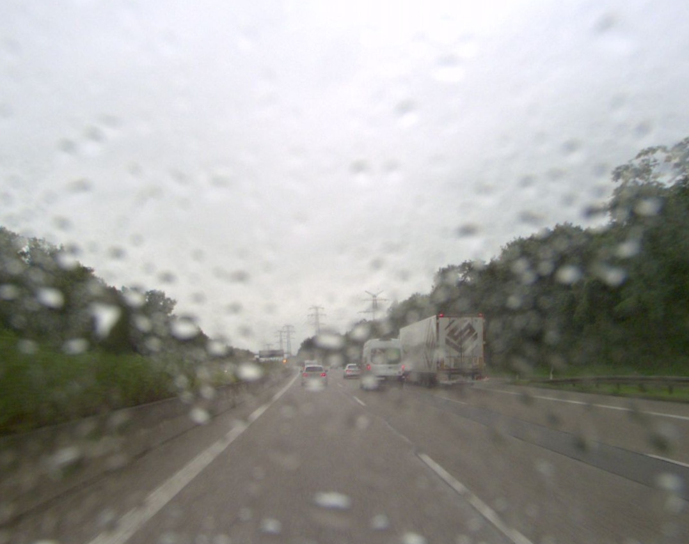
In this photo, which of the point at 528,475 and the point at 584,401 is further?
the point at 584,401

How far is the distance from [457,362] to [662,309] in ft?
64.2

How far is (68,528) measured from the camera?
540 cm

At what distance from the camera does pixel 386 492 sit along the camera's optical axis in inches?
277

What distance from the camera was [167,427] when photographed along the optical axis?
1222 cm

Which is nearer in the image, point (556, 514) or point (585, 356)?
point (556, 514)

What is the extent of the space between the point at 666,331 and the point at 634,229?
7561mm

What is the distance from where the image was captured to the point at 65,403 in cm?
730

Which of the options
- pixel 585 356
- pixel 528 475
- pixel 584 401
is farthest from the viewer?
pixel 585 356

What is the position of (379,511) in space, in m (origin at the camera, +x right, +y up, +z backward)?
(0.35, -2.42, -6.11)

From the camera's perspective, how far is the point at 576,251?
6425 centimetres

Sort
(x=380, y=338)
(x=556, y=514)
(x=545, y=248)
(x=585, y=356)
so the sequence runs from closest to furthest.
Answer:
1. (x=556, y=514)
2. (x=380, y=338)
3. (x=585, y=356)
4. (x=545, y=248)

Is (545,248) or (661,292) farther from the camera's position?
(545,248)

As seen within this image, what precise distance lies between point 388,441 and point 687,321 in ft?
131

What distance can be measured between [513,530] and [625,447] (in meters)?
6.07

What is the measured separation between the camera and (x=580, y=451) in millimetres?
10027

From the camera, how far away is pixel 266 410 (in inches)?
790

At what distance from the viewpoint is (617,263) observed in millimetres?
50449

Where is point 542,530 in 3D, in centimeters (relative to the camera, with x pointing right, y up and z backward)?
(178, -232, -544)

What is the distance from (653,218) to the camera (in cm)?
4732

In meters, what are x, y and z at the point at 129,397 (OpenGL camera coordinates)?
(-3.62, -2.10, -10.03)

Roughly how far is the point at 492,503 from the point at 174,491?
12.1 ft

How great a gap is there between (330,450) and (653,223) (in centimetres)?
4327
